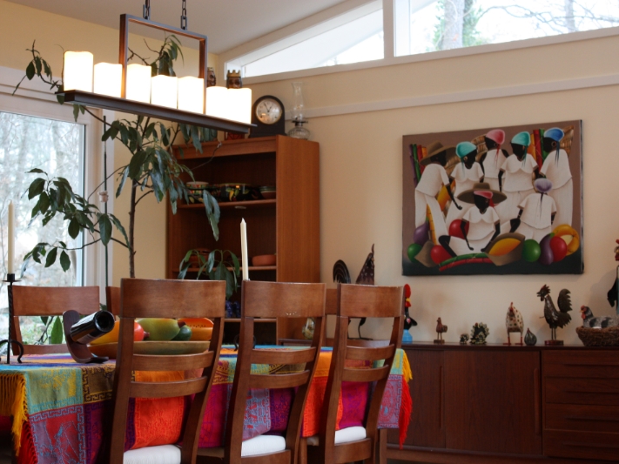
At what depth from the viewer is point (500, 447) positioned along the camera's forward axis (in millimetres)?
4390

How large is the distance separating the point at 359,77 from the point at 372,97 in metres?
0.17

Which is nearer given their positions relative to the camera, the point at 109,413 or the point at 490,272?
the point at 109,413

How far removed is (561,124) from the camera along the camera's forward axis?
4779mm

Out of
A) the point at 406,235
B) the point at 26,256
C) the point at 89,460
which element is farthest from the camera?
the point at 406,235

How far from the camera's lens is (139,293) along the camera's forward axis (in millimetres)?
1992

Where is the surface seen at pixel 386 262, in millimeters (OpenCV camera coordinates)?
(500, 199, 5218)

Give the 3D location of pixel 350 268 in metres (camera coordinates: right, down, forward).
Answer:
(0.27, 0.24, 5.31)

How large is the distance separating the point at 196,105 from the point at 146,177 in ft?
5.12

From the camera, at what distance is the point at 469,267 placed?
4932mm

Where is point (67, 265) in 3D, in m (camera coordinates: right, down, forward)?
(-1.32, 0.18, 4.32)

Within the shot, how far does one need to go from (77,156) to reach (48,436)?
351 cm

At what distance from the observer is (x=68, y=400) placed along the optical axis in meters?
1.92

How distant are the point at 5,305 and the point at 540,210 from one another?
3228 mm

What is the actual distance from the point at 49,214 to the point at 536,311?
2860 mm

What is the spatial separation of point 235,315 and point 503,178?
1913mm

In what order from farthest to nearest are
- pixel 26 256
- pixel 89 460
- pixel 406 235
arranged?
pixel 406 235, pixel 26 256, pixel 89 460

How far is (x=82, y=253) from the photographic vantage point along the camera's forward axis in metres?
5.07

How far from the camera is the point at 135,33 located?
5391 millimetres

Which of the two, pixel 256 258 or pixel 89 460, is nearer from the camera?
pixel 89 460

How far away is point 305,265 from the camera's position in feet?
17.3

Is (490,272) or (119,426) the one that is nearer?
(119,426)

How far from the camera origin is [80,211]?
14.4ft
